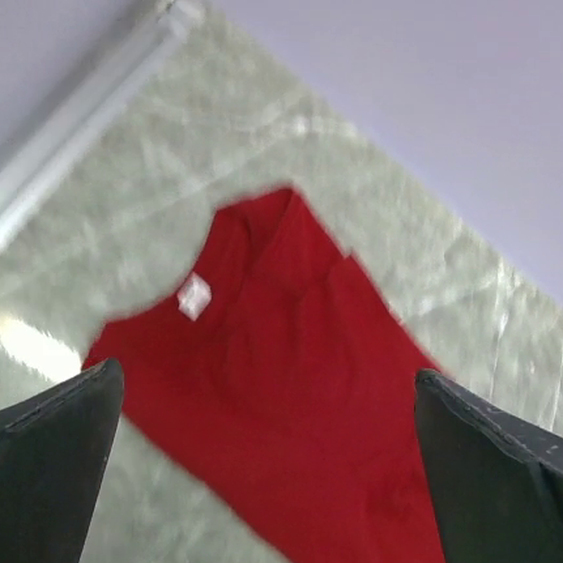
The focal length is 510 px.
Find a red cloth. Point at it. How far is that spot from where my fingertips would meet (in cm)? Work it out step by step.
Where the fingertips would meet: at (266, 377), depth ≈ 14.9 cm
Red cloth: at (278, 395), depth ≈ 43.9 cm
Forward = object depth − fingertip depth = 43.9 − 14.9 = 29.0 cm
Right of the fingertips ≈ -0.1 cm
Down from the fingertips ≈ 4.9 cm
Straight-line distance = √(forward² + right² + down²) = √(29.0² + (-0.1)² + 4.9²) = 29.4 cm
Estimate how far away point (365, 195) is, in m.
0.526
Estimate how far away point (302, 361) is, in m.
0.454
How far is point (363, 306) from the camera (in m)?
0.494
